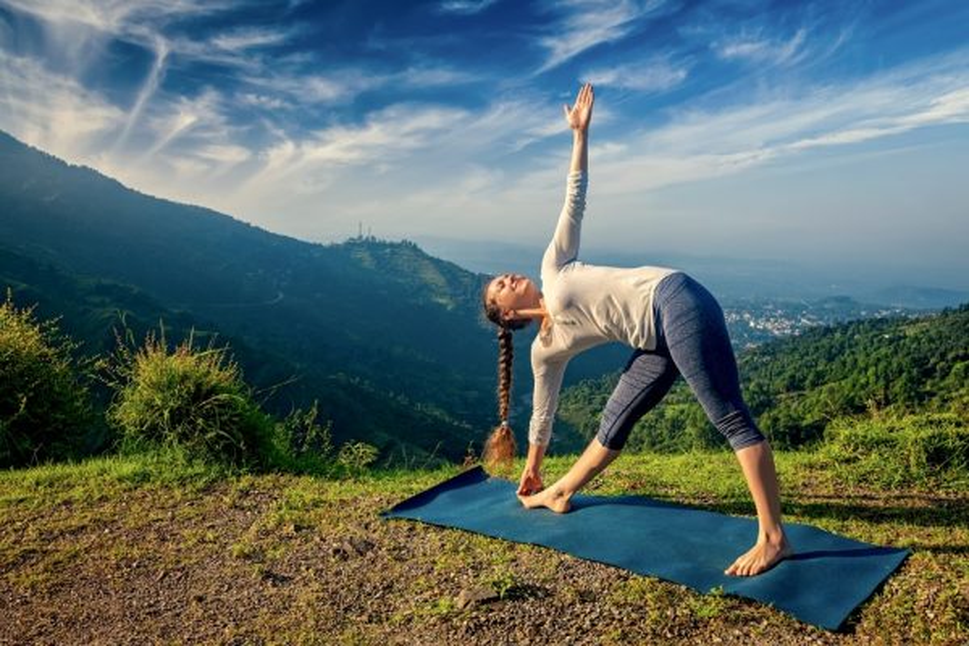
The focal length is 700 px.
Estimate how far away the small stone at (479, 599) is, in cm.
311.7
